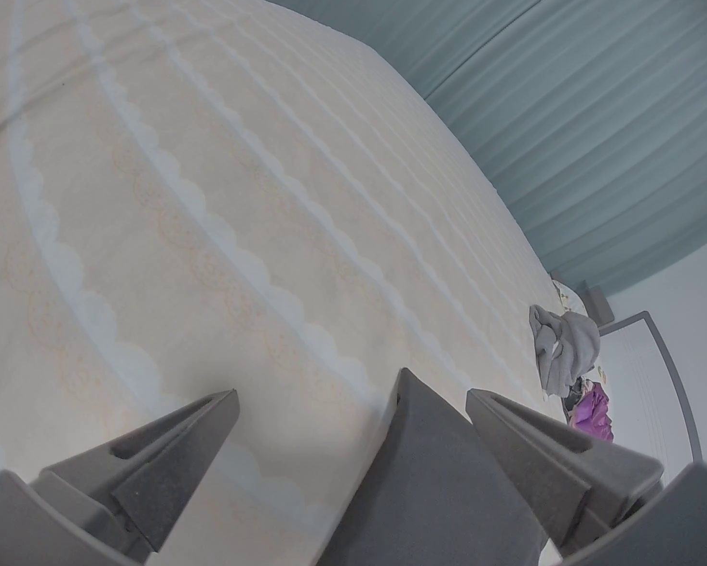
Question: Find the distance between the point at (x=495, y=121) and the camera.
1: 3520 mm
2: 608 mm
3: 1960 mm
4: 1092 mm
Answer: 4

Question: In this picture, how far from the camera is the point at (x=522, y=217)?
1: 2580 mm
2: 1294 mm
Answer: 2

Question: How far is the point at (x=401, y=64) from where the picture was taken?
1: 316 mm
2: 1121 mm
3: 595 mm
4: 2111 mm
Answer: 2

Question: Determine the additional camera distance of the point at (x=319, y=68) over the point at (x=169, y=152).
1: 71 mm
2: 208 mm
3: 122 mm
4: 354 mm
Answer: 2

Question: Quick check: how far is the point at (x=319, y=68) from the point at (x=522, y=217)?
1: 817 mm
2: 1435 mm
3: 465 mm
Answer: 2

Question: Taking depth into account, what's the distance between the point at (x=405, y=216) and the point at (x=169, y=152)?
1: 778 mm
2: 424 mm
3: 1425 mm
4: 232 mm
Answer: 4

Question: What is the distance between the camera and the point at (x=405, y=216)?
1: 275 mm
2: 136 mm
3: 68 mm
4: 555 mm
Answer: 1

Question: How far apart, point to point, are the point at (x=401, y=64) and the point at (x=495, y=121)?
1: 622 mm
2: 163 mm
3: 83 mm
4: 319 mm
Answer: 1

